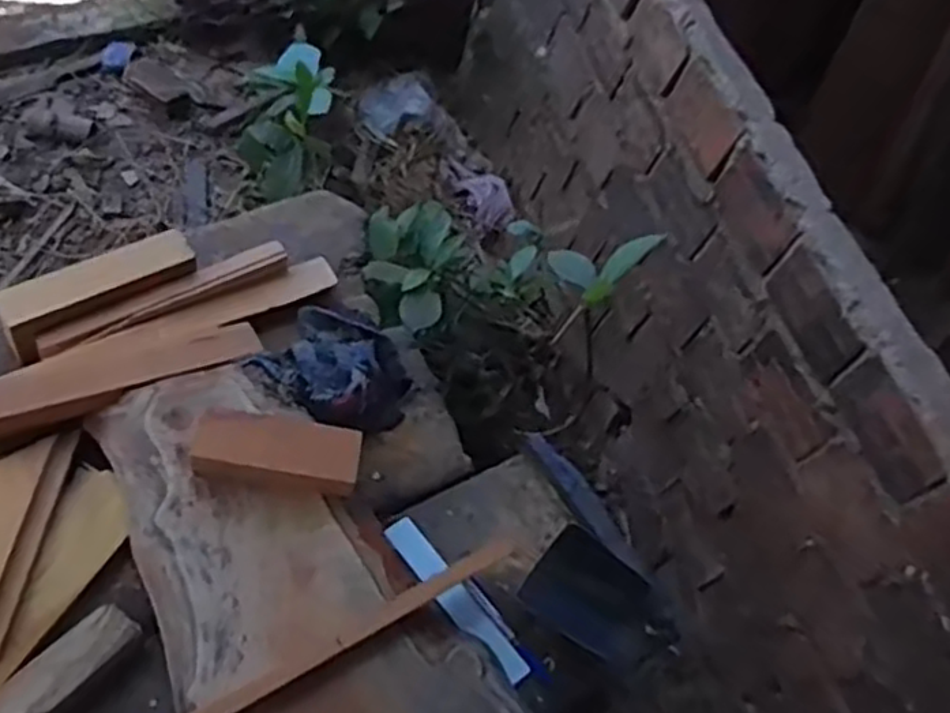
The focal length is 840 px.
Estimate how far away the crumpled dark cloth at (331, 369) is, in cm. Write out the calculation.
Edges: (297, 314), (402, 416)
True size: about 16.0 cm
Size in pixels = sqrt((402 - 297)^2 + (416 - 314)^2) = 146 px
Depth = focal length * true size / size in pixels = 840 * 16.0 / 146 = 92.1 cm
